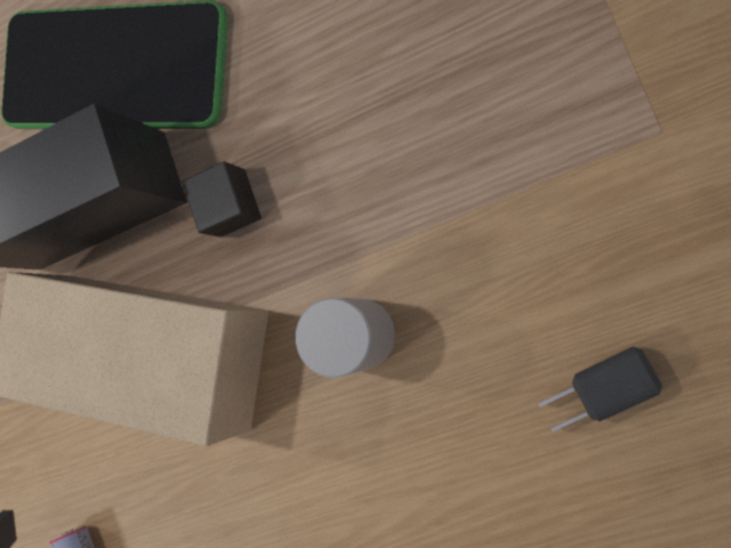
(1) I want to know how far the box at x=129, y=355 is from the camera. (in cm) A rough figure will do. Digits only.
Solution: 39
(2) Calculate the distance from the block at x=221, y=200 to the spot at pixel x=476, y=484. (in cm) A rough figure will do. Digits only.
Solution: 20
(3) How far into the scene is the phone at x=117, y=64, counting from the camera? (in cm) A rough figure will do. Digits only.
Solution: 44
